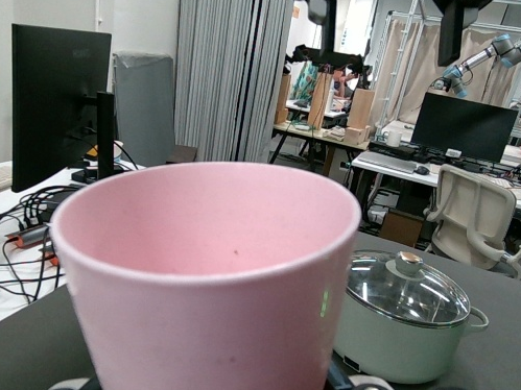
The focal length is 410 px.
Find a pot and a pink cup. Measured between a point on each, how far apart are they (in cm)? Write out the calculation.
Pot: pixel (406, 311), depth ≈ 62.9 cm
Pink cup: pixel (190, 285), depth ≈ 6.9 cm
Gap across the image ≈ 28.5 cm
Depth gap = 62.9 − 6.9 = 56.0 cm
Straight-line distance = √(gap across the image² + depth gap²) = √(28.5² + 56.0²) = 62.8 cm
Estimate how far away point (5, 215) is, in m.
0.99
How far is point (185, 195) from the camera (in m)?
0.13
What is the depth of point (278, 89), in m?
2.38
